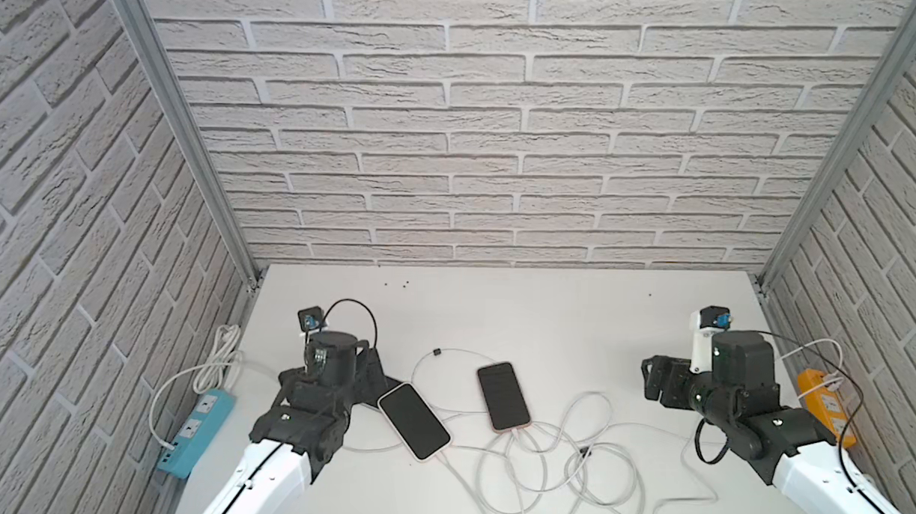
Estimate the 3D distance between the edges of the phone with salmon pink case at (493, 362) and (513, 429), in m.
0.145
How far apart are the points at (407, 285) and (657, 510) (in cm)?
68.3
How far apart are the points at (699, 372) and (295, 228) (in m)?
0.868
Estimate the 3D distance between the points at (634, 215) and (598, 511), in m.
0.606
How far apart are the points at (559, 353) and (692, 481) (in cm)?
33.7
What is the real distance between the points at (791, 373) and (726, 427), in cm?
58.5
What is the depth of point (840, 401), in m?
1.022
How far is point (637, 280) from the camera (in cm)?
124.2
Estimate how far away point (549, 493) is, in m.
0.908
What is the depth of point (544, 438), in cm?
97.5
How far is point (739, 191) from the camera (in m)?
1.094
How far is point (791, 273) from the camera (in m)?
1.187
